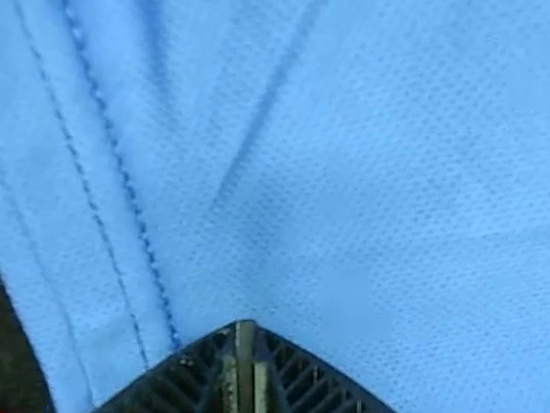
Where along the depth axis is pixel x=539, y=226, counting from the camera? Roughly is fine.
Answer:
The scene depth at pixel x=539, y=226 is 14cm.
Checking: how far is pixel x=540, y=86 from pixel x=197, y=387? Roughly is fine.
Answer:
Pixel x=197, y=387 lies at a distance from pixel x=540, y=86 of about 9cm.
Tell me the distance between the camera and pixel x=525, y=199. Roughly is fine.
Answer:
Pixel x=525, y=199 lies at roughly 13cm from the camera.
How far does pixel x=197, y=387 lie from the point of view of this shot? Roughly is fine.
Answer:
In this image, the depth of pixel x=197, y=387 is roughly 11cm.
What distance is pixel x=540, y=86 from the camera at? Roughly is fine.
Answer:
The depth of pixel x=540, y=86 is 13cm.
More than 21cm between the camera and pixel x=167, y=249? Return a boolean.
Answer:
False
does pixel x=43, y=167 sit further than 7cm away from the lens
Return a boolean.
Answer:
True
